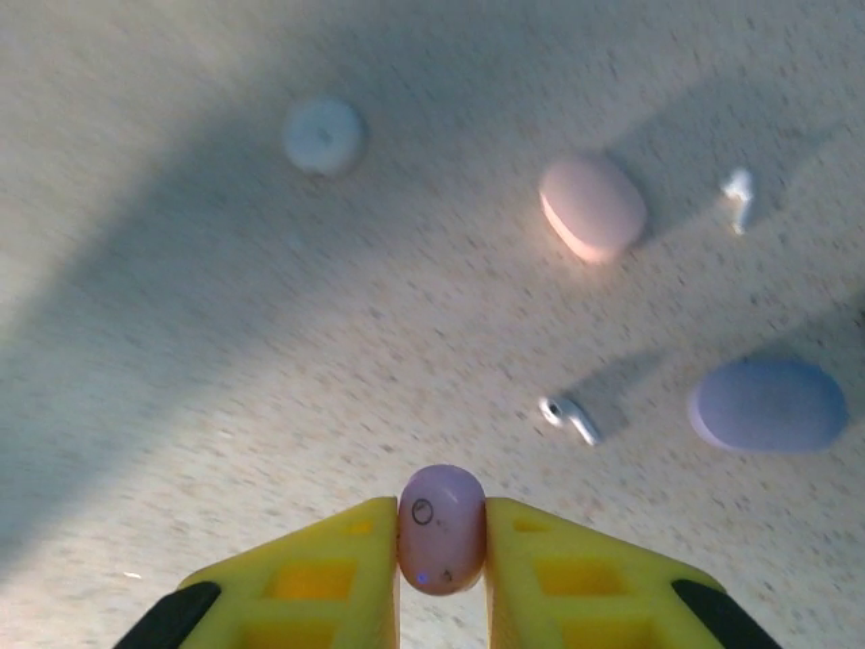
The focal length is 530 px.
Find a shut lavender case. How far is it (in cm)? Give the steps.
Position in the image: (768, 403)
Edge pixels: (769, 357), (769, 452)
Apparent size = 452 - 357 = 95 px
True size ~ 4.1 cm
Depth = focal length * true size / apparent size = 530 * 4.1 / 95 = 22.9 cm
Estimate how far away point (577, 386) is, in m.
0.266
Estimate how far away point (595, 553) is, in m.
0.070
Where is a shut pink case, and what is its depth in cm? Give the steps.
Position in the image: (592, 206)
Edge pixels: (553, 160), (628, 247)
Apparent size = sqrt((628 - 553)**2 + (247 - 160)**2) = 115 px
True size ~ 6.0 cm
Depth = focal length * true size / apparent size = 530 * 6.0 / 115 = 27.7 cm
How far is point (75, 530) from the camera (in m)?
0.298
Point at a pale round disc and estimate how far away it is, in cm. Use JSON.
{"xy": [323, 133], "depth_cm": 31.3}
